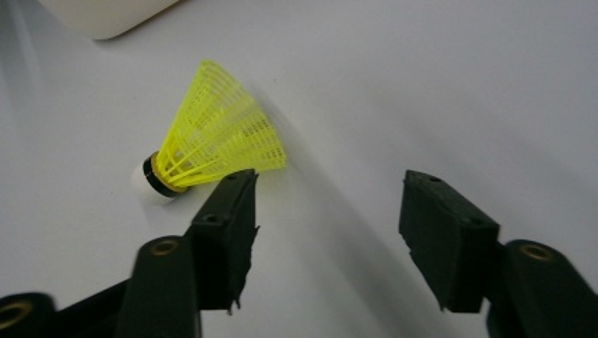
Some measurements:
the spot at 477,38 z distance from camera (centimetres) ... 19
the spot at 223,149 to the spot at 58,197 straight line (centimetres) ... 14
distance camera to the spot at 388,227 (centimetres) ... 15
